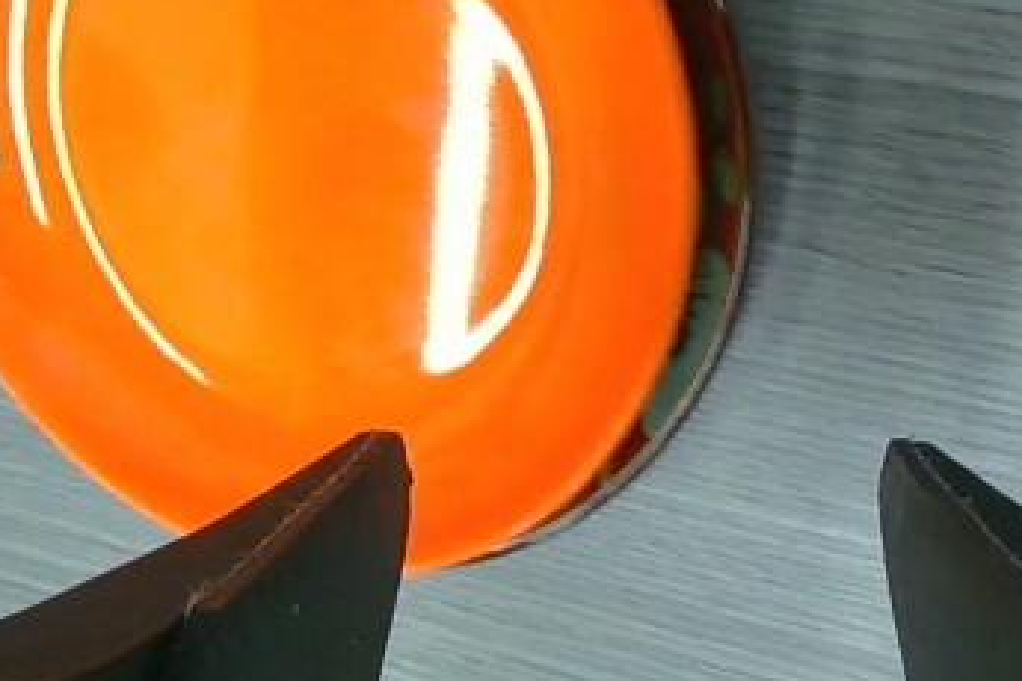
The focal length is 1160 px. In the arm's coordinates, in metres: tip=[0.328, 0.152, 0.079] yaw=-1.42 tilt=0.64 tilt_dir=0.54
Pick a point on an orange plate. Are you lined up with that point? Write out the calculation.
Orange plate: pixel (288, 111)
Going straight down, the gripper lands at: (707, 366)
Error right in the picture ~ -0.076 m
Error up in the picture ~ 0.037 m
Picture right, in the arm's axes = (cos(yaw), sin(yaw)) = (cos(-1.42), sin(-1.42)) = (0.150, -0.989)
Picture up, in the arm's axes = (-sin(yaw), cos(yaw)) = (0.989, 0.150)
Move = error right * picture right + error up * picture up = -0.076 * (0.150, -0.989) + 0.037 * (0.989, 0.150) = (0.025, 0.081) m
Target = tip + move = (0.328, 0.152) + (0.025, 0.081) = (0.353, 0.233) m
Length of the move = sqrt(0.025**2 + 0.081**2) = 0.085 m
Lined up (within 0.02 m)? 0.085 >= 0.02, so no
